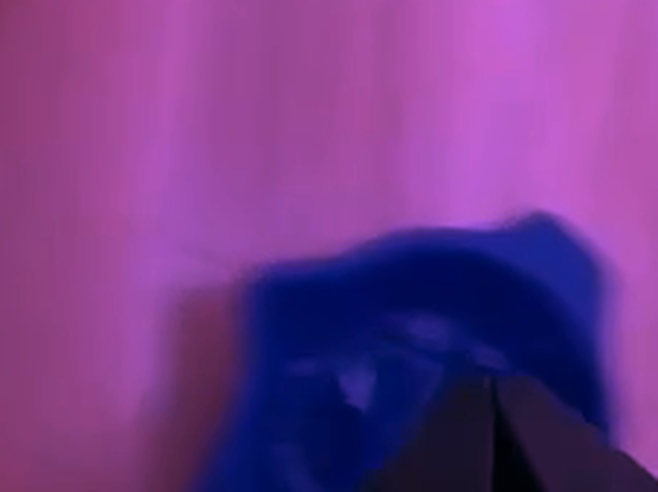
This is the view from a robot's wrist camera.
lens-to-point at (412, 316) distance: 5 inches
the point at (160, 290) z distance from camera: 5 inches
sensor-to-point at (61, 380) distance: 5 inches
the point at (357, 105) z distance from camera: 6 inches
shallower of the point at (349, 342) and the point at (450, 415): the point at (450, 415)
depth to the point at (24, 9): 5 inches
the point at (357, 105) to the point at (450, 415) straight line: 3 inches
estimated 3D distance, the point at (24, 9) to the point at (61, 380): 2 inches
